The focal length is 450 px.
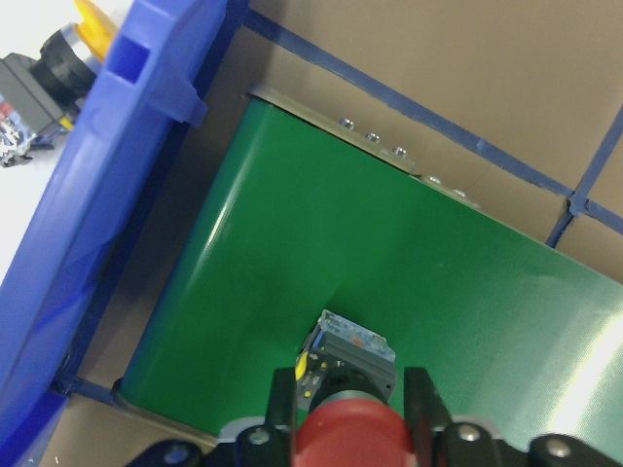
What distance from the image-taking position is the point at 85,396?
0.891 feet

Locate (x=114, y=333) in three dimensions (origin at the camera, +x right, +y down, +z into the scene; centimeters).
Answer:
(-11.9, 5.8, 26.8)

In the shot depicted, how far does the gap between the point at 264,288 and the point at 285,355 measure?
3.4 centimetres

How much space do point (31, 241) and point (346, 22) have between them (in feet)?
0.68

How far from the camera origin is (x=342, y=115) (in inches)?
10.58

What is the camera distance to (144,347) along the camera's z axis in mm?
205

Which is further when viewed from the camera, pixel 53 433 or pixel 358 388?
pixel 53 433

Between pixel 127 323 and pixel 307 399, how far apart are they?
14.4 cm

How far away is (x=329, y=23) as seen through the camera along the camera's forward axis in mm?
259

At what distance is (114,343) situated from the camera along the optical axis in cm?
26.9

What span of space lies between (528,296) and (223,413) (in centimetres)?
16.0

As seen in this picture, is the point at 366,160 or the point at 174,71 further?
the point at 366,160

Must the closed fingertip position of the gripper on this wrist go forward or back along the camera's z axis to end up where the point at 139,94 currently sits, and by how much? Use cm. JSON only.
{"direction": "back", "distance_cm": 3.8}

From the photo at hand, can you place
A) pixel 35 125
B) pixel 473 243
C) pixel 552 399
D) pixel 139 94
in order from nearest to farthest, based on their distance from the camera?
pixel 139 94
pixel 35 125
pixel 473 243
pixel 552 399

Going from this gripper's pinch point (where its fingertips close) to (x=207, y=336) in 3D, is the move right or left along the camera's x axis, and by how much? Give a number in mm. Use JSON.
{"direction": "left", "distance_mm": 61}

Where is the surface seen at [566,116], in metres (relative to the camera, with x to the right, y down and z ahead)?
(0.161, -0.076, 0.289)

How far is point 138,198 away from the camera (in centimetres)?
25.7

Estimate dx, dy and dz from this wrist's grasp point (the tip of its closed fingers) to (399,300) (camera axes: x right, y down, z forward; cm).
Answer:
(2.9, -2.6, 5.7)

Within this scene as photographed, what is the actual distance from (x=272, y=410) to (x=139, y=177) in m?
0.15

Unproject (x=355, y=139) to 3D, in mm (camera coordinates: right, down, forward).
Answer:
(19, -43, 202)

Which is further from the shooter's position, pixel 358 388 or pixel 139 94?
pixel 358 388

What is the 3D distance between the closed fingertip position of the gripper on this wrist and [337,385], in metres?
0.006

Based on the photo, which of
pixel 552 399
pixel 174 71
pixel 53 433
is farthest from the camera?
pixel 53 433

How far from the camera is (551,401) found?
239 mm

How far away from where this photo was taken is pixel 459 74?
0.902ft

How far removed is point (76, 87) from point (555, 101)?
0.27m

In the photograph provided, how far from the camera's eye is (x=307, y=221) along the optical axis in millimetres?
203
